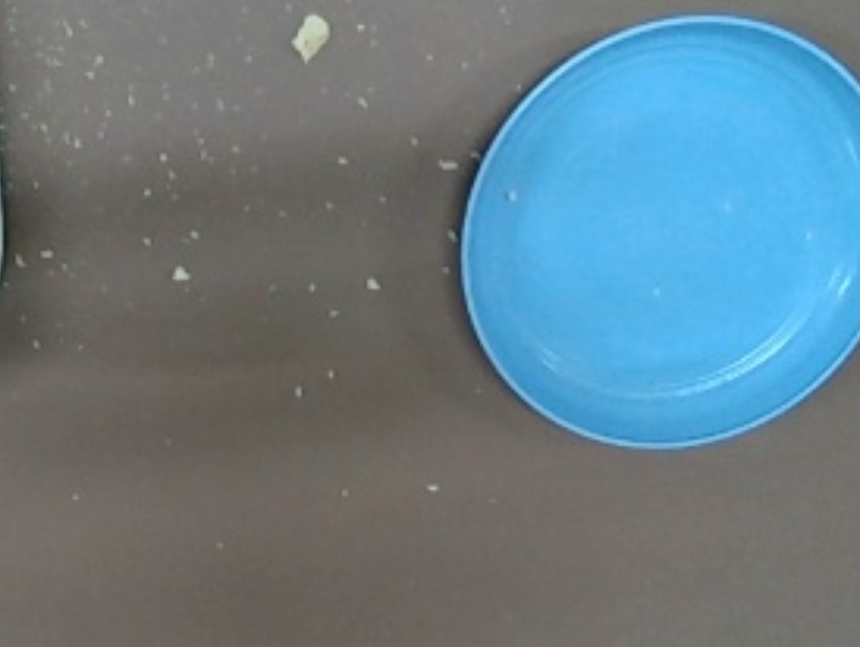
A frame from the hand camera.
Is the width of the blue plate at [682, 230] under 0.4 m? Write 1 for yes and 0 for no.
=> 1
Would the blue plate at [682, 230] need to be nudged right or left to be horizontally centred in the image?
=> left
